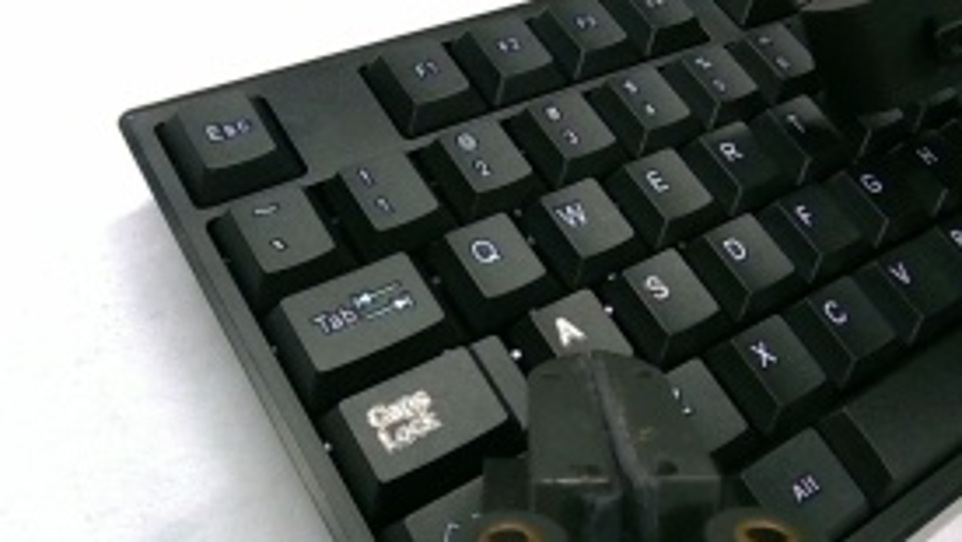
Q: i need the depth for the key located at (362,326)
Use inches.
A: 4.6 inches.
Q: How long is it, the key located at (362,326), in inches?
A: 1.0 inches.
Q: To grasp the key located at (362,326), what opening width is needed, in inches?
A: 0.7 inches.
